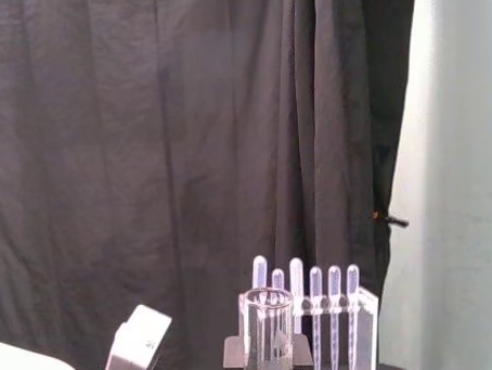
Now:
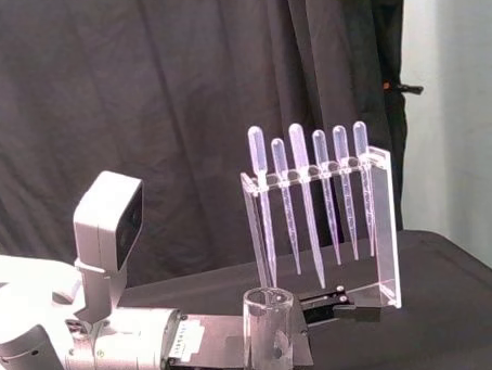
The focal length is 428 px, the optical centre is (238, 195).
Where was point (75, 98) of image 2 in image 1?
[83, 174]
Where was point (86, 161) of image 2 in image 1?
[78, 234]
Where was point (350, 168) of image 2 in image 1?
[340, 308]
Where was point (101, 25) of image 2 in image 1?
[123, 115]
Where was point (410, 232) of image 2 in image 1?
[385, 367]
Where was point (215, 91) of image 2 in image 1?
[216, 192]
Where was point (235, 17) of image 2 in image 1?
[247, 131]
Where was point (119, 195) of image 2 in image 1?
[152, 333]
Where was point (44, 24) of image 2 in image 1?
[72, 104]
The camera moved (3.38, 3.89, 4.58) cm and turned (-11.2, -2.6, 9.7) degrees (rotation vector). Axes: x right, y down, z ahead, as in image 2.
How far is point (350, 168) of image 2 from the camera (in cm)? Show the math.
Same point in image 1: (340, 308)
Lens distortion: small
Without the rotation = (340, 308) rotated by (11.2, 2.6, -9.7) degrees = (368, 203)
Shift in y = 203 - 168 = 35 px
Pixels from centre = 203 - 195 = 8 px
Depth = (focal length * move down - pixels from centre * move ahead) / shift = (428 * 3.89 - 8 * 4.58) / 35 = (1664.92 - 36.64) / 35 = 1628.28 / 35 = 46.5 cm
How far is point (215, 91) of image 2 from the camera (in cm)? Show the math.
Same point in image 1: (216, 192)
Lens distortion: small
Without the rotation = (216, 192) rotated by (11.2, 2.6, -9.7) degrees = (228, 110)
Shift in y = 110 - 91 = 19 px
Pixels from centre = 110 - 195 = -85 px
Depth = (focal length * move down - pixels from centre * move ahead) / shift = (428 * 3.89 - (-85) * 4.58) / 19 = (1664.92 - (-389.3)) / 19 = 2054.22 / 19 = 108.1 cm
